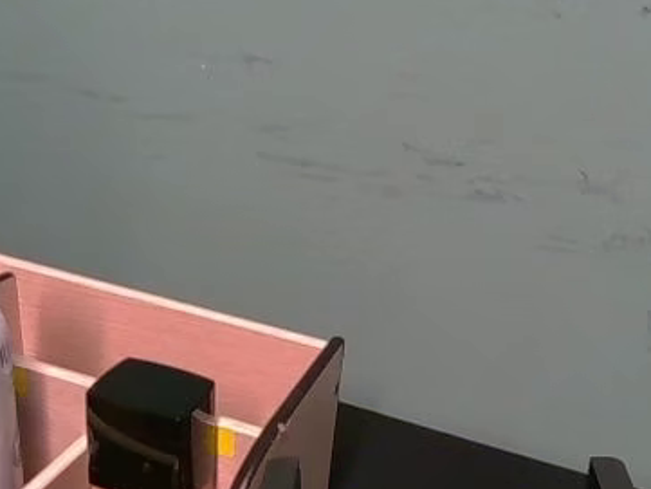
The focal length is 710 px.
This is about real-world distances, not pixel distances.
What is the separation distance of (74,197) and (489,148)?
30.8 centimetres

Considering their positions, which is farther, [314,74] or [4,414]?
[314,74]

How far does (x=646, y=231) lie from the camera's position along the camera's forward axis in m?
0.385

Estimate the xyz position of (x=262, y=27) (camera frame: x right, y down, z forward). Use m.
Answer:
(-0.037, -0.131, 0.439)

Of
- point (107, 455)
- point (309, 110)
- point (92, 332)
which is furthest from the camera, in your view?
point (309, 110)

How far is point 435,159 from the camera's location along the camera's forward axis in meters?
0.422

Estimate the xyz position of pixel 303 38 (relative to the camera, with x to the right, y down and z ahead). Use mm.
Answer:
(-12, -123, 430)

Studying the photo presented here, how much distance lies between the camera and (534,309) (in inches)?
16.85

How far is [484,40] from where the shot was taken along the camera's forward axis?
15.27 inches

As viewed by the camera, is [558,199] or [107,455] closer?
[107,455]

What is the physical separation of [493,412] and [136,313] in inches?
9.80

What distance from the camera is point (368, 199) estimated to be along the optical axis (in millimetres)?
449

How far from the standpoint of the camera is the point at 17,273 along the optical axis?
0.355 meters

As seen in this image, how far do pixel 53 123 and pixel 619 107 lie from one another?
38.3cm

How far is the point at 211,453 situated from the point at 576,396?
0.860 ft

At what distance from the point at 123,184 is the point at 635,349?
0.362 m

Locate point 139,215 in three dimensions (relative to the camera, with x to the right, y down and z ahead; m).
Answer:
(-0.130, -0.020, 0.524)

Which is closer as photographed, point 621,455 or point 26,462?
point 26,462

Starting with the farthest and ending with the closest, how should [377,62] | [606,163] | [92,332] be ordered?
[377,62] → [606,163] → [92,332]

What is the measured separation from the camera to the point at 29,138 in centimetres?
53.9

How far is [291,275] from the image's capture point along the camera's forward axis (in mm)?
491

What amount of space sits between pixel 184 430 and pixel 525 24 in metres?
0.273

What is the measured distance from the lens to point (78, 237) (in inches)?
21.79
